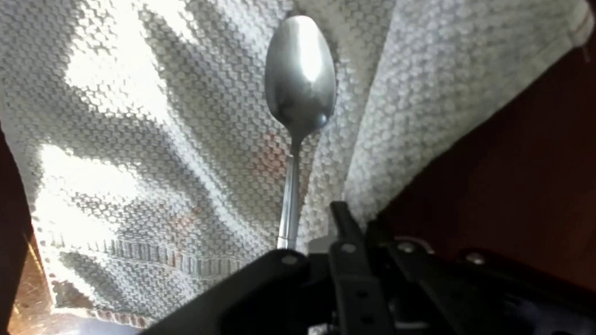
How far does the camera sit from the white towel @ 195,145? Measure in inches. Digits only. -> 8.4
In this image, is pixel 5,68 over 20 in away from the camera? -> no
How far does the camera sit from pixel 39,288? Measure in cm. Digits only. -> 28.4
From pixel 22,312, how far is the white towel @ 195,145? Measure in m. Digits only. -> 0.209
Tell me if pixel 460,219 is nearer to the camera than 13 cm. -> no
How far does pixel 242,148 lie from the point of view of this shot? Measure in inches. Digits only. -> 8.3
